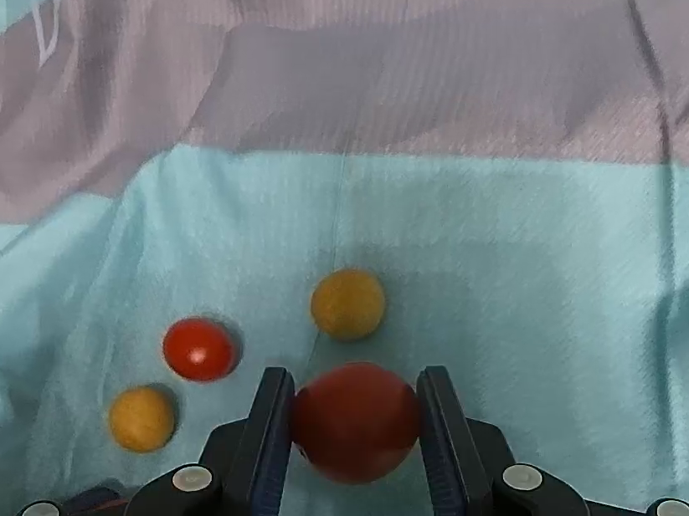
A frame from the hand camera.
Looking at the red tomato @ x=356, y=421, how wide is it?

About 2.9 cm

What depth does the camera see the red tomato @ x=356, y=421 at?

About 10.6 cm

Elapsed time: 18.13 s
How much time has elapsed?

18.13 seconds

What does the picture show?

A black two-fingered gripper and several round red and yellow-orange objects are seen over a light blue and greyish-mauve cloth.

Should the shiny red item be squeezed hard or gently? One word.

Gently

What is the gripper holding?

It is holding a round red object that looks like a tomato.

